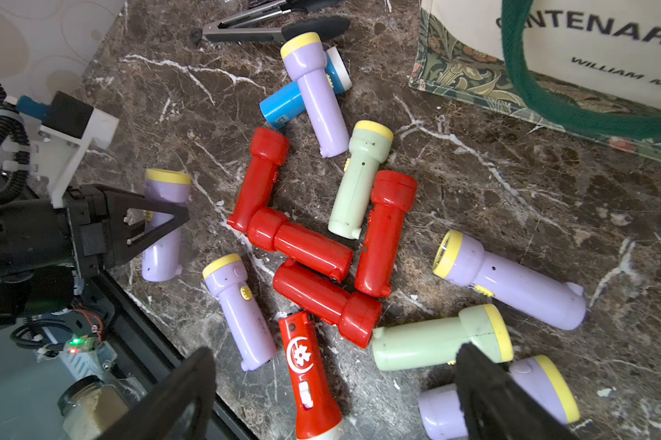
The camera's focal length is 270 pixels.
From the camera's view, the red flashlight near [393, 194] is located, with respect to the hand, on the right.
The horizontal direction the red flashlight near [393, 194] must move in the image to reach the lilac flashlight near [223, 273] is left.
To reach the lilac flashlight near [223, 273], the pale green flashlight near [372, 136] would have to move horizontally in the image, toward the left.
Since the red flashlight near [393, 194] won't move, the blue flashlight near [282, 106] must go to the right in the image to meet it.
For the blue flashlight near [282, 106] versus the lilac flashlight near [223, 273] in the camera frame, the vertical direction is up.
